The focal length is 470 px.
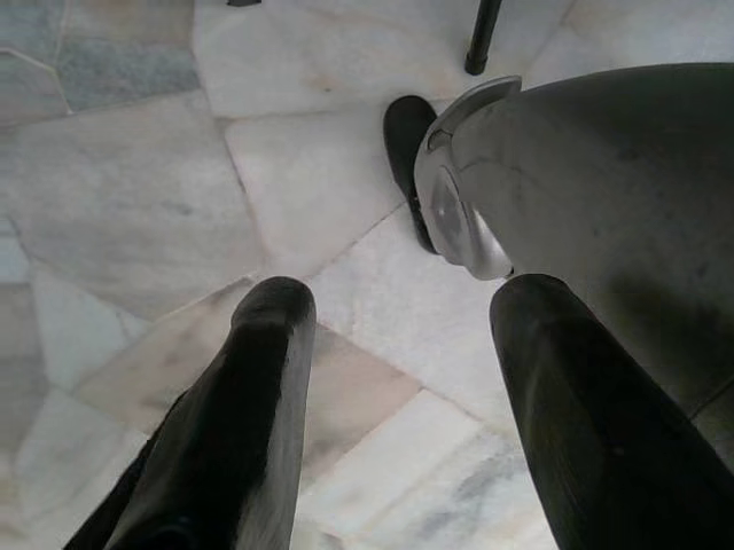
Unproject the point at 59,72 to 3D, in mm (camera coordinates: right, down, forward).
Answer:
(-384, -255, 563)

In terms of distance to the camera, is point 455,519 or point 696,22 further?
point 455,519

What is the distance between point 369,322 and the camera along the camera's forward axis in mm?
638

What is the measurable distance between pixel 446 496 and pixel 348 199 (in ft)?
1.578

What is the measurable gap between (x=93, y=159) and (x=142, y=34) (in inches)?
6.65

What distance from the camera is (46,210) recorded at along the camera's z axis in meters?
0.615

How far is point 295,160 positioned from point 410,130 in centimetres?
15.2

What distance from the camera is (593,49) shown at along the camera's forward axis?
53.9 cm

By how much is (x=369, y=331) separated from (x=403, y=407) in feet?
0.418

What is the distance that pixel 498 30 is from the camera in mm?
535

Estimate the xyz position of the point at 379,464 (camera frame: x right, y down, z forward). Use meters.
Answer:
(0.012, 0.285, 0.708)

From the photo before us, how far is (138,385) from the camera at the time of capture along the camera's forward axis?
2.273ft

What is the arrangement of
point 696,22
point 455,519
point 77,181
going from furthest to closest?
1. point 455,519
2. point 77,181
3. point 696,22

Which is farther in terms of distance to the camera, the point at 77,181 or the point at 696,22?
the point at 77,181

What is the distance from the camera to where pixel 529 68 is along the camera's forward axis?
54.5 centimetres

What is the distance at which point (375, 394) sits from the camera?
671 mm

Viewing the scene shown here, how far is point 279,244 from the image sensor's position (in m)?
0.613
